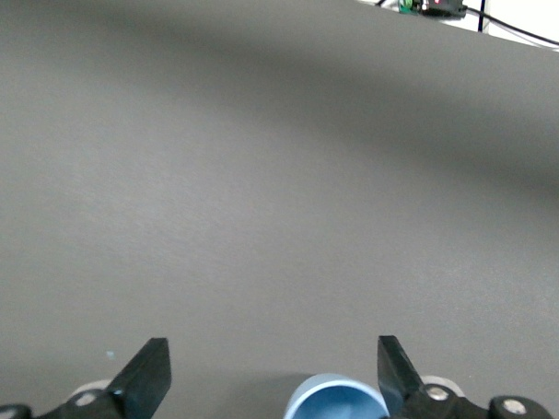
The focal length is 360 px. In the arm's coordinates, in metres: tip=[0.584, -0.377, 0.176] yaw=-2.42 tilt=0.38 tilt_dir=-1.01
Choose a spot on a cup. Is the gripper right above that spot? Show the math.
Cup: at (331, 416)
Spot straight below the gripper: (276, 344)
Gap right in the image ≈ 0.049 m
Gap up in the image ≈ -0.061 m
Image right, in the arm's axes = (cos(yaw), sin(yaw)) = (cos(-2.42), sin(-2.42)) = (-0.751, -0.661)
Image up, in the arm's axes = (-sin(yaw), cos(yaw)) = (0.661, -0.751)
Move = gap right × image right + gap up × image up = 0.049 × (-0.751, -0.661) + (-0.061) × (0.661, -0.751) = (-0.077, 0.013) m
Target = tip + move = (0.584, -0.377) + (-0.077, 0.013) = (0.507, -0.364) m
Distance to move = √((-0.077)² + 0.013²) = 0.078 m
Lined up (within 0.02 m)? 0.078 ≥ 0.02, so no
